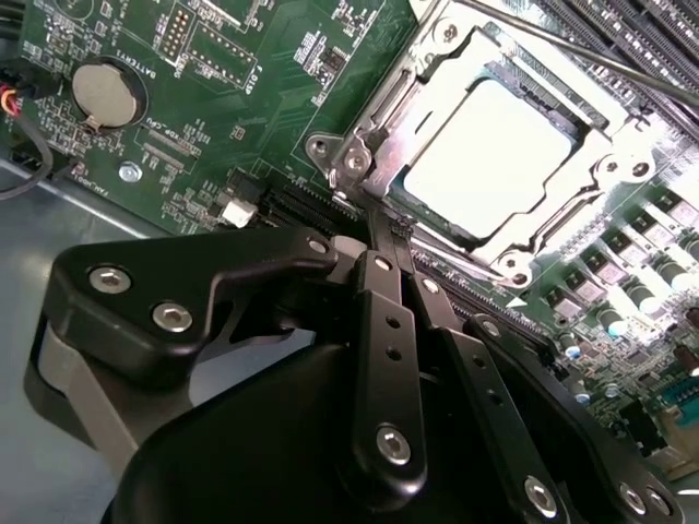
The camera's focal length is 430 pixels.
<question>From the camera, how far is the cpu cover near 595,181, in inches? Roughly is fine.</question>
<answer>6</answer>
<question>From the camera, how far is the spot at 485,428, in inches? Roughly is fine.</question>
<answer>3</answer>
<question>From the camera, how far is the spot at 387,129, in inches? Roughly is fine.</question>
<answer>5</answer>
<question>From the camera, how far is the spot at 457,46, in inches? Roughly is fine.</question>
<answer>5</answer>
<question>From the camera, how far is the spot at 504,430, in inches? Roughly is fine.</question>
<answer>3</answer>
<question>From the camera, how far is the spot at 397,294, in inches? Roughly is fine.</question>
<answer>4</answer>
